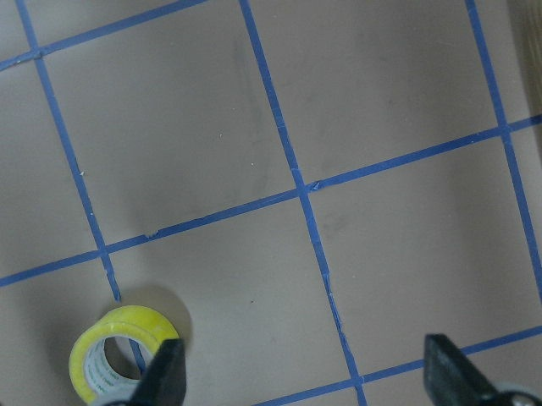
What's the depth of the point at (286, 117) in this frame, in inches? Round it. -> 18
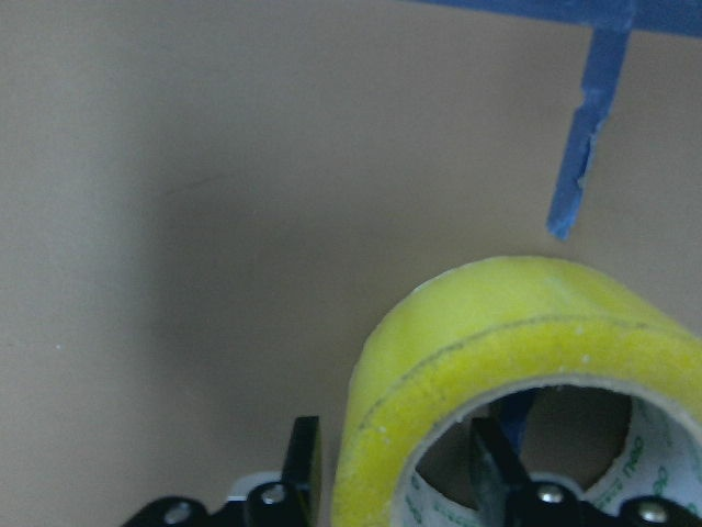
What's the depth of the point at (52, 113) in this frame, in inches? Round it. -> 6
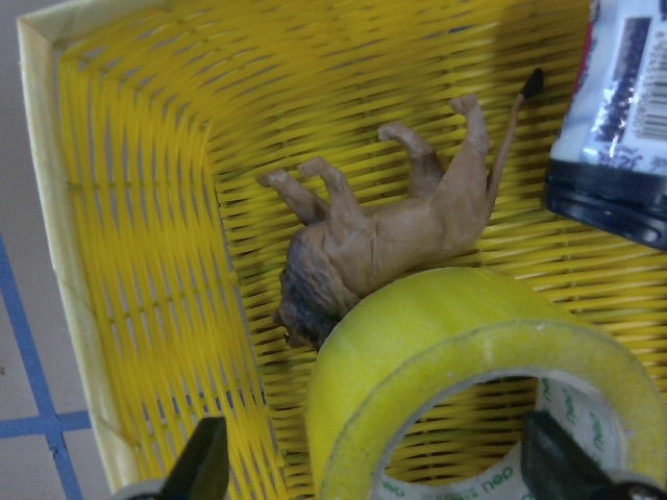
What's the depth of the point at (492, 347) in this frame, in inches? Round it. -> 5
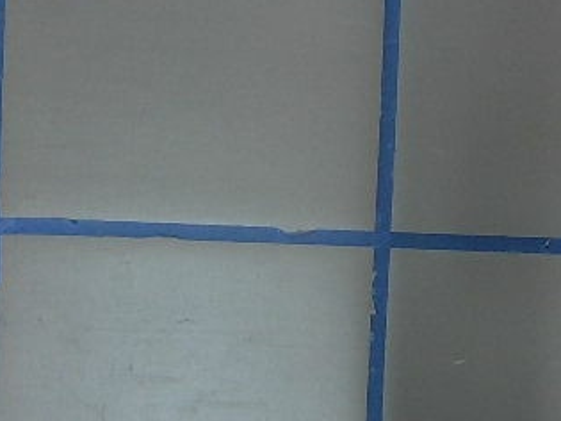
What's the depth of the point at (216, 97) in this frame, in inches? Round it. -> 20
